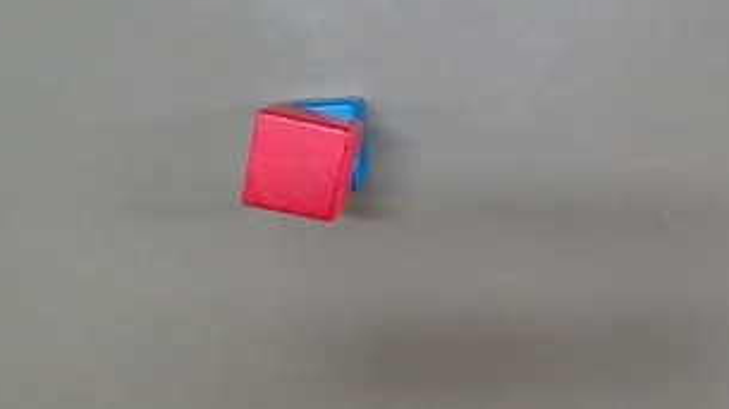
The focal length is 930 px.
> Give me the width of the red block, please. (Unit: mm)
52 millimeters
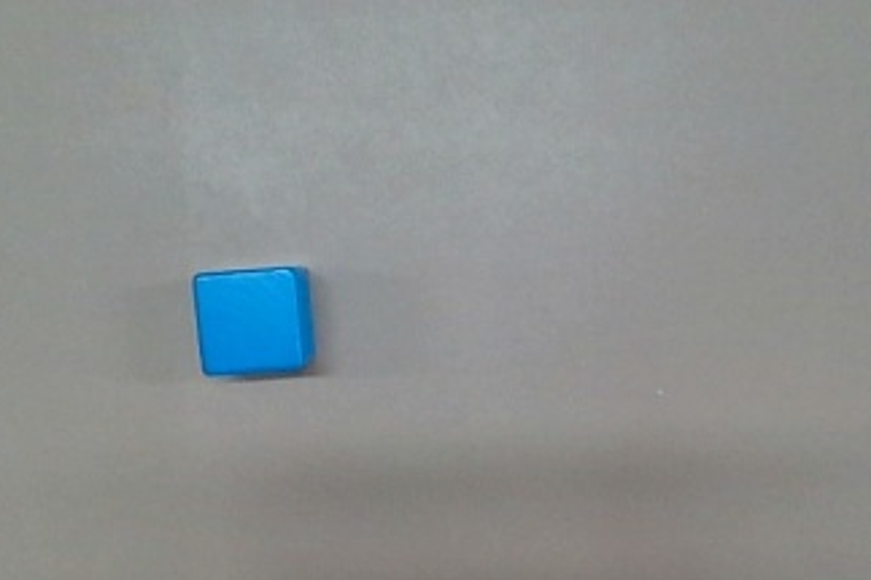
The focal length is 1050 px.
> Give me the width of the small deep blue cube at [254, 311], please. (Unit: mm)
55 millimeters
